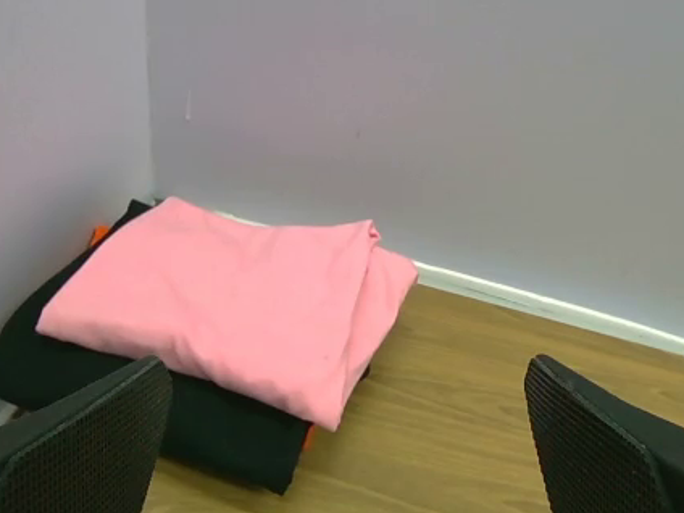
- Estimate how far from the lens pixel x=415, y=344 is. I need it in centimetres. Roughly is fine. Answer in a sentence.
- The depth at pixel x=415, y=344 is 59 cm.
- Using depth, how far is pixel x=87, y=491 from pixel x=407, y=266 (centimetres)? Roughly is fine. Answer in a sentence.
- Measured in 3D, the distance from pixel x=87, y=491 to pixel x=407, y=266 is 45 cm.
- distance from pixel x=415, y=344 to pixel x=449, y=70 (centimetres)? Roughly is fine. Answer in a sentence.
- As the crow flies, pixel x=415, y=344 to pixel x=449, y=70 is 25 cm.
- distance from camera to pixel x=113, y=431 (centimetres)? Roughly is fine. Answer in a sentence.
- Pixel x=113, y=431 sits 12 cm from the camera.
- Find the distance between pixel x=113, y=431 and pixel x=404, y=287. I need it in centimetres. Roughly is fine. Answer in a sentence.
- Between pixel x=113, y=431 and pixel x=404, y=287, the distance is 42 cm.
- Looking at this photo, what's the depth of pixel x=407, y=266 (centimetres)? Roughly is fine. Answer in a sentence.
- The estimated depth of pixel x=407, y=266 from the camera is 55 cm.
